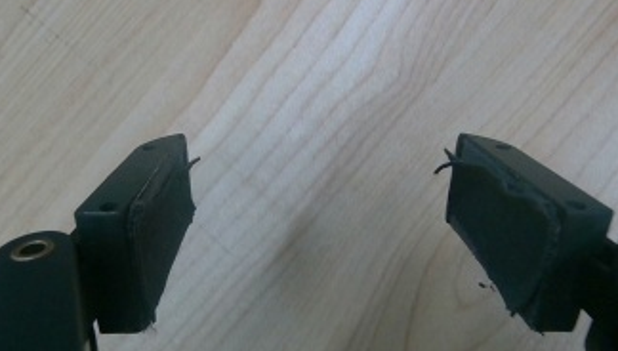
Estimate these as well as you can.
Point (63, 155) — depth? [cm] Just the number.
15.7

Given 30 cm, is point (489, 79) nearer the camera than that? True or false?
True.

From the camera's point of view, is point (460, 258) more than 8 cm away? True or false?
True.

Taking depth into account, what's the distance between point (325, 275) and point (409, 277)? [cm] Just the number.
2.5

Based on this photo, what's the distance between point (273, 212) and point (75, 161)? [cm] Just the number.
8.4

